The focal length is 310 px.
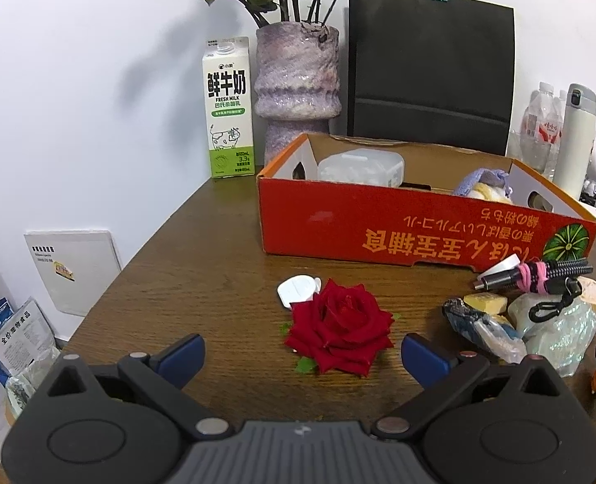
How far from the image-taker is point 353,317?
0.527ft

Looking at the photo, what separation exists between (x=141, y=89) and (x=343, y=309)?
611 mm

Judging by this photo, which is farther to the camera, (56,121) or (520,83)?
(56,121)

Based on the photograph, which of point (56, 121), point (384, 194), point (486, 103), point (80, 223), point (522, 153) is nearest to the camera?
point (384, 194)

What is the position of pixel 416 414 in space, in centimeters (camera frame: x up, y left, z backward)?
(-4.0, -2.8, -6.0)

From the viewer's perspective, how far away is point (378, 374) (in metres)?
0.163

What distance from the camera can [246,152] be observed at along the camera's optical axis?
478mm

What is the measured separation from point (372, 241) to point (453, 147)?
0.262 m

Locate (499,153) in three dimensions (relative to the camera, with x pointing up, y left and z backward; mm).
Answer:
(147, -320, -402)

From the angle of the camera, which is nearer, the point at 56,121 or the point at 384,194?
the point at 384,194

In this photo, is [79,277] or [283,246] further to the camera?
[79,277]

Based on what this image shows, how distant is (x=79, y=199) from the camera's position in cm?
65.7

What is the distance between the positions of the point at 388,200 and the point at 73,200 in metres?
0.801

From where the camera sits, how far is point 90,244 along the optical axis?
2.337 feet

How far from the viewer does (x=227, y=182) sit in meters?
0.470

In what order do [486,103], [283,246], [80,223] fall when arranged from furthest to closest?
1. [80,223]
2. [486,103]
3. [283,246]

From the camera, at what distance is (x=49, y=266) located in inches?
30.49

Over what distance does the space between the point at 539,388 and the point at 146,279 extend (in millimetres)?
280

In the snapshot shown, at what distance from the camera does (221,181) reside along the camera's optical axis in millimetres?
476

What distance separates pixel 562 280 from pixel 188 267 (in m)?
0.291

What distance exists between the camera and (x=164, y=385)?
0.237 ft

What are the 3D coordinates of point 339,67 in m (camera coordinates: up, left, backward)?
(0.303, -0.070, -0.469)

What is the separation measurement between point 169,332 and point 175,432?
0.512 ft
